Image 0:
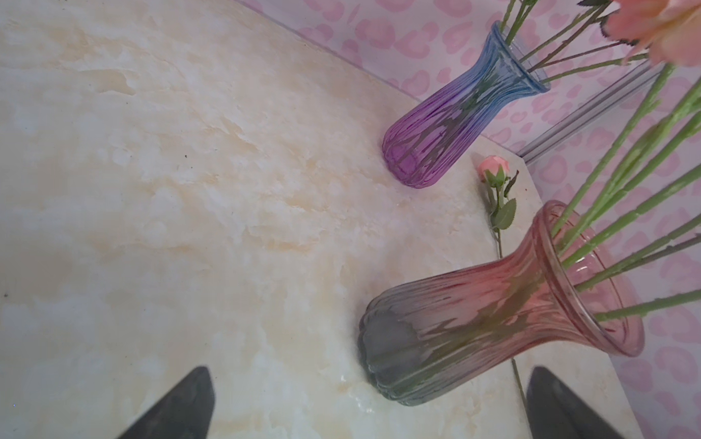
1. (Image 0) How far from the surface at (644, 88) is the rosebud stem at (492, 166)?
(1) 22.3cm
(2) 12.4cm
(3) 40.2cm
3
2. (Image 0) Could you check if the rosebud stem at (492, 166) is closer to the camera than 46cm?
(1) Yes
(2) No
2
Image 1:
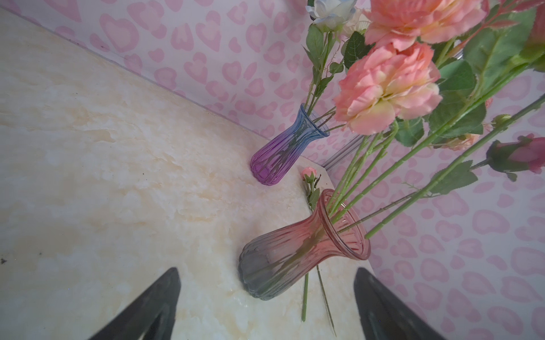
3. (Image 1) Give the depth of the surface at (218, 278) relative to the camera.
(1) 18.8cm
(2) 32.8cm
2
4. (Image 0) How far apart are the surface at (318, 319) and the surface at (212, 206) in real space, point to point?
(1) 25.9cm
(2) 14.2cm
2
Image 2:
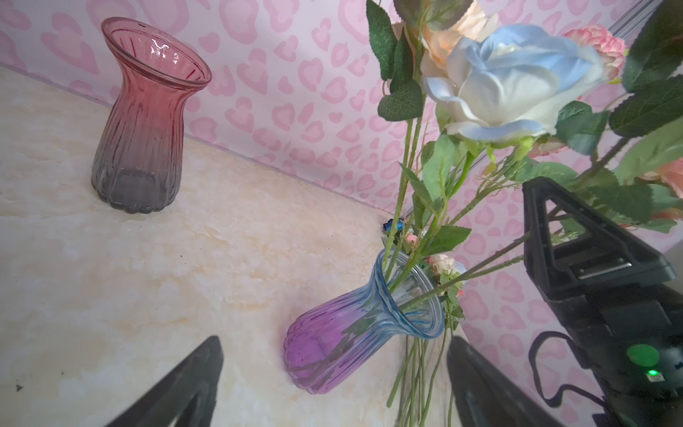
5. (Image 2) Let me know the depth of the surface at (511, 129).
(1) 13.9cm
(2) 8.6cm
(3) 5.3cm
1
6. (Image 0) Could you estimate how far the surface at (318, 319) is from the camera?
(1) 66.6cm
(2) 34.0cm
2
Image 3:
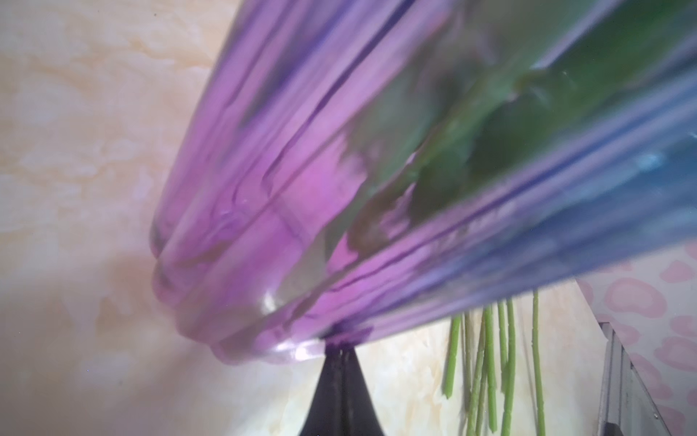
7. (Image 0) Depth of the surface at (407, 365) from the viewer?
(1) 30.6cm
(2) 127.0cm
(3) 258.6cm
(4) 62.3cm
1
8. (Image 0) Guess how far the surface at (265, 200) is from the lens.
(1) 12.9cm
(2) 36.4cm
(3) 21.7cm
2
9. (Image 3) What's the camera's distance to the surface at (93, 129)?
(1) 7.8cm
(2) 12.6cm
2
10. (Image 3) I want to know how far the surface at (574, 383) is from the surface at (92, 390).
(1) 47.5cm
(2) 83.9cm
1
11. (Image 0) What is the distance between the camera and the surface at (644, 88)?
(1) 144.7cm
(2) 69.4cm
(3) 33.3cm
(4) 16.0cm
2
